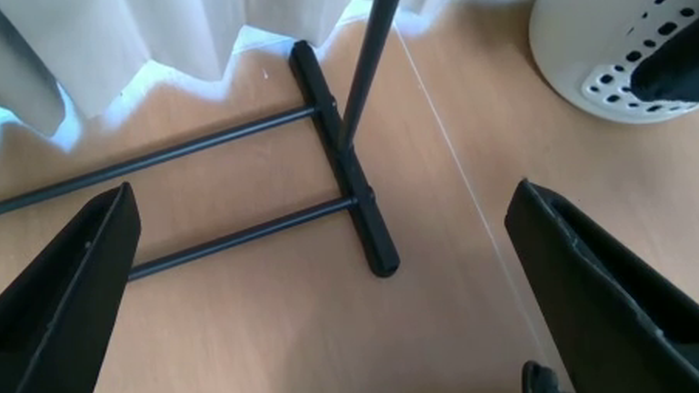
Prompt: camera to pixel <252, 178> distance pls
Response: 79 centimetres

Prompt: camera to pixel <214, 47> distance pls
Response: 73 centimetres

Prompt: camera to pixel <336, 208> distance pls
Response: 77 centimetres

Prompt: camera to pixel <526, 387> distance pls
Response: 53 centimetres

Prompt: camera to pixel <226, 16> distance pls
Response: 73 centimetres

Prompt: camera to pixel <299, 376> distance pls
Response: 70 centimetres

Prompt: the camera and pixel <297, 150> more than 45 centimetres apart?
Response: yes

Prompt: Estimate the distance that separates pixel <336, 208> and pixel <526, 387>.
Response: 36 centimetres

